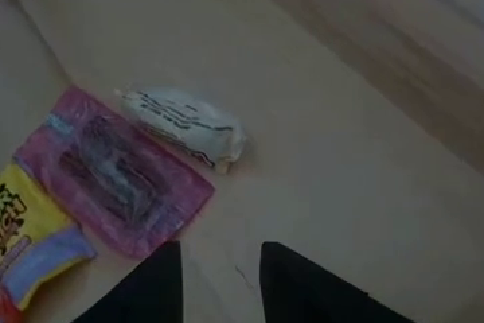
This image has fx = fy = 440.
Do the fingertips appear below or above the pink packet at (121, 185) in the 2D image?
below

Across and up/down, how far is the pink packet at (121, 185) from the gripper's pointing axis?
1.6 in to the left, then 0.9 in down

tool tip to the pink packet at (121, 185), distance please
4.7 in

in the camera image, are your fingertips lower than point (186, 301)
no

